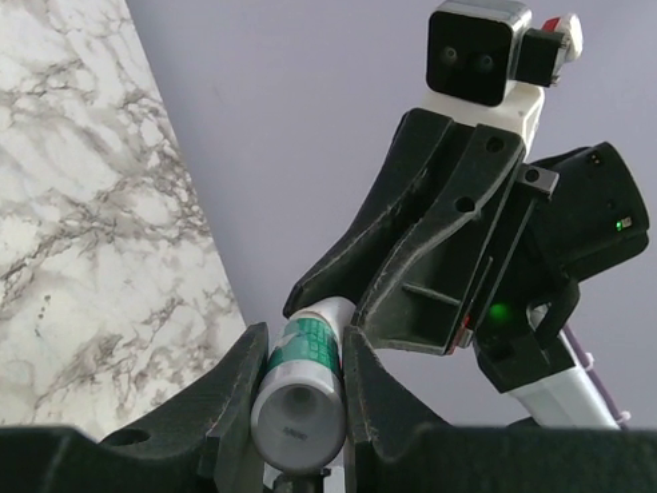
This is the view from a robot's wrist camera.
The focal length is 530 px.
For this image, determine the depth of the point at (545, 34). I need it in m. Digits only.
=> 0.24
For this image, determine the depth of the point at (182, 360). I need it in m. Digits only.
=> 0.65
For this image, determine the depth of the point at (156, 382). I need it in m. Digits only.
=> 0.59
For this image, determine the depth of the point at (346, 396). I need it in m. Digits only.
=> 0.09
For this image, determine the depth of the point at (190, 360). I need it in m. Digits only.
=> 0.67
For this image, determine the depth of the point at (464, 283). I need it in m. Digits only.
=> 0.23
